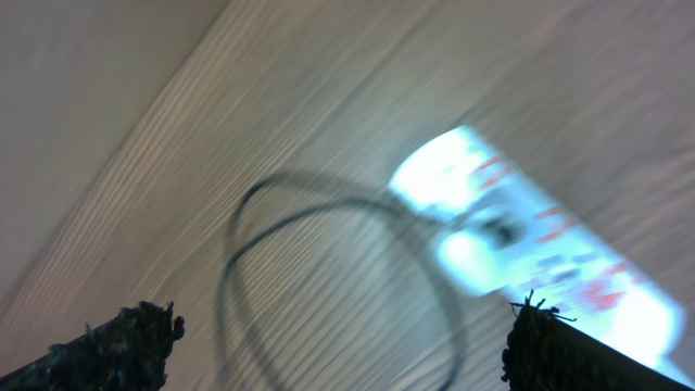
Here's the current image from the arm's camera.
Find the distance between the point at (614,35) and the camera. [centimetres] 25.8
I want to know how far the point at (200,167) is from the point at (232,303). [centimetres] 14.4
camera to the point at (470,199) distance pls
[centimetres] 26.0
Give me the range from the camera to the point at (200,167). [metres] 0.368
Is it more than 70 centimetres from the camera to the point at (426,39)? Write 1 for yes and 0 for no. 0
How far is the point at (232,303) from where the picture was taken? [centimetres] 35.1
